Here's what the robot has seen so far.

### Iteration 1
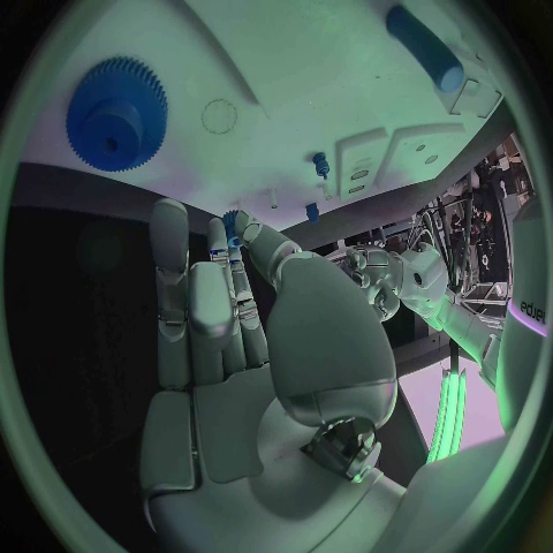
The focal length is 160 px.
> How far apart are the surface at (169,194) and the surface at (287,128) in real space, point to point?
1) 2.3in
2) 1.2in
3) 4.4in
3
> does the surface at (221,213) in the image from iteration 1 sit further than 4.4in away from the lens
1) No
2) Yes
2

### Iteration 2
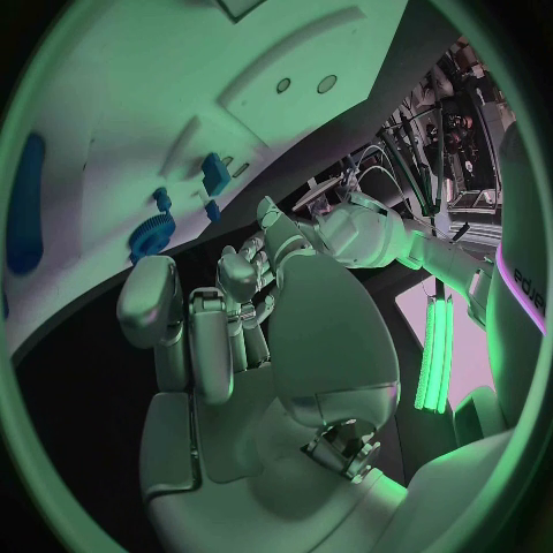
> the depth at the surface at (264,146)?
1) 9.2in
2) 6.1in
2
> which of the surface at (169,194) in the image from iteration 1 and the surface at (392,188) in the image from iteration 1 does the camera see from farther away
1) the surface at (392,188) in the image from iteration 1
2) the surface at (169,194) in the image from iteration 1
1
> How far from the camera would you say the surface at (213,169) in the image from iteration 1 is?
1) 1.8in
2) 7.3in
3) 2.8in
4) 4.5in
4
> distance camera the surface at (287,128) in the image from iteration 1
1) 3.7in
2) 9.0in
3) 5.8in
1
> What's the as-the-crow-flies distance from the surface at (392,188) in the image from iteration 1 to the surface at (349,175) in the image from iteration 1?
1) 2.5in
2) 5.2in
2
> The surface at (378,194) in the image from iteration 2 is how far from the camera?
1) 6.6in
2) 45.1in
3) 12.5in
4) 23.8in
2
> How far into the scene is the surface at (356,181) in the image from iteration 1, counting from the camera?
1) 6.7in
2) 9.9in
1
